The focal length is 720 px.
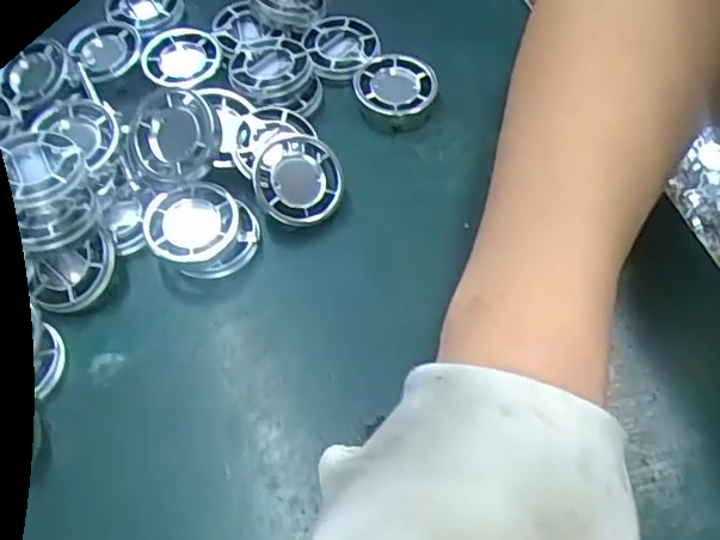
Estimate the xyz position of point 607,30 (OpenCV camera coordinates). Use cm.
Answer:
(9.4, -9.1, 27.4)

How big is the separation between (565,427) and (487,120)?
185 mm

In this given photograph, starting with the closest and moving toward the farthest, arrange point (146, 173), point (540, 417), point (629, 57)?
1. point (540, 417)
2. point (629, 57)
3. point (146, 173)

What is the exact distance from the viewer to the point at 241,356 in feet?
1.017

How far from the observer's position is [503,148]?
278 millimetres

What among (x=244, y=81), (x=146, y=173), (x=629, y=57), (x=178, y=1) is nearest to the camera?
(x=629, y=57)

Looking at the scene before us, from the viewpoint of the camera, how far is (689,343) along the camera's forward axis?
0.927 feet

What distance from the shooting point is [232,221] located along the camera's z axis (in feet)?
0.980

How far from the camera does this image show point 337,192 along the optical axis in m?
0.305

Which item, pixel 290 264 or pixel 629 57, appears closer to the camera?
pixel 629 57

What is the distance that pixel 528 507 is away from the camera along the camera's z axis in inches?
6.70

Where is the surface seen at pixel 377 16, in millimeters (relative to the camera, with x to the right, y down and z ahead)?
(9, -128, 364)

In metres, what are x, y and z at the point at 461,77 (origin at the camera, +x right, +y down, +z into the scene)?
(0.049, -0.094, 0.349)

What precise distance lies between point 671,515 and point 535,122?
146 millimetres

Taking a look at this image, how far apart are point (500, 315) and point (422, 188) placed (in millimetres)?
115

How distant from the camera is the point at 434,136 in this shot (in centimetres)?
33.6

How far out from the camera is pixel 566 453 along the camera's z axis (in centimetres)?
18.4

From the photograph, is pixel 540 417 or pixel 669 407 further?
pixel 669 407

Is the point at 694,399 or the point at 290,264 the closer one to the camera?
the point at 694,399

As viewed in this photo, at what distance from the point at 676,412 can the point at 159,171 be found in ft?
0.736

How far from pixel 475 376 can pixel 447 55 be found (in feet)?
0.667

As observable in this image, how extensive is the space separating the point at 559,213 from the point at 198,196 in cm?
14.9

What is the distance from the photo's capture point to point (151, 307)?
302mm
